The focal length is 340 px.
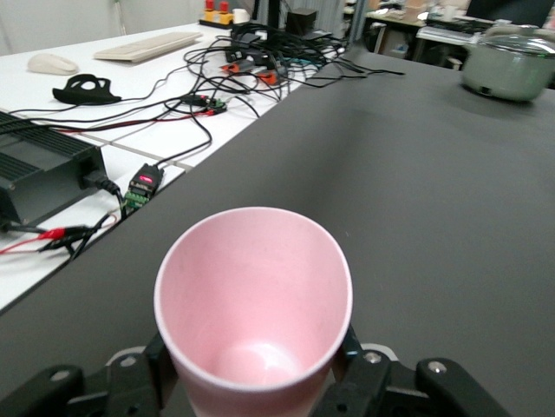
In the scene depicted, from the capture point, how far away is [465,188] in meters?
0.55

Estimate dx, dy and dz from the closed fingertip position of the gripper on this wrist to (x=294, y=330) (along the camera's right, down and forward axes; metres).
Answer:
(0.017, -0.004, 0.002)

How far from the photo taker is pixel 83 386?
0.11 metres

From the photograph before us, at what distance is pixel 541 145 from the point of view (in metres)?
0.75

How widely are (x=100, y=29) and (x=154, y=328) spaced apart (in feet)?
8.68

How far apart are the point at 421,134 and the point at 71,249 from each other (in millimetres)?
675

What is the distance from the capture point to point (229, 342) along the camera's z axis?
17.2cm

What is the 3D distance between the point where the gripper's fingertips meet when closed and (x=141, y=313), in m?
0.18

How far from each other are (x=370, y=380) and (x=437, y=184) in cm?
51.6

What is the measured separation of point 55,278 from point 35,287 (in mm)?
20

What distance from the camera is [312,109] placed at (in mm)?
775

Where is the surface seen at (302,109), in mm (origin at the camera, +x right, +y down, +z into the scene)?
(50, -236, 767)

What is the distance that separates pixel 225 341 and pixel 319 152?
18.66 inches

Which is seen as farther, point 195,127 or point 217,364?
point 195,127

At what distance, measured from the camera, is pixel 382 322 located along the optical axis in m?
0.32

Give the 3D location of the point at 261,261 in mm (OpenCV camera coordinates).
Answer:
(-8, 22, 151)

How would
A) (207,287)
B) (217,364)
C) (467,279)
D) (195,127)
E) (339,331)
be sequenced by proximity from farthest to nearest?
(195,127) → (467,279) → (217,364) → (207,287) → (339,331)

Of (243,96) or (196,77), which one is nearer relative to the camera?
(243,96)

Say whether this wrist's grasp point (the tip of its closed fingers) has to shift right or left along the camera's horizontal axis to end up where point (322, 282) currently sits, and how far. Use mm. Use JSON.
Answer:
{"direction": "right", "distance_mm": 28}

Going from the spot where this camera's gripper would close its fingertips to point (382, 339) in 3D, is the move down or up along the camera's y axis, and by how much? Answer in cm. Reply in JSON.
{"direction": "down", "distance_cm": 5.5}

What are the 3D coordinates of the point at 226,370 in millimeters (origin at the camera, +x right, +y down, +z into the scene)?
(-26, 77, 163)

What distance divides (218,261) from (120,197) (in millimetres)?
333

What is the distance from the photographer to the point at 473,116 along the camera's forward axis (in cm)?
86.2

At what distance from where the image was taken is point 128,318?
0.30 metres

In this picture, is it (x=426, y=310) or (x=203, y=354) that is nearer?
(x=203, y=354)

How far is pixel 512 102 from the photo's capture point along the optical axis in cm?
101.3

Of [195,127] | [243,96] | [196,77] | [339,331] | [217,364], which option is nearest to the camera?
[339,331]
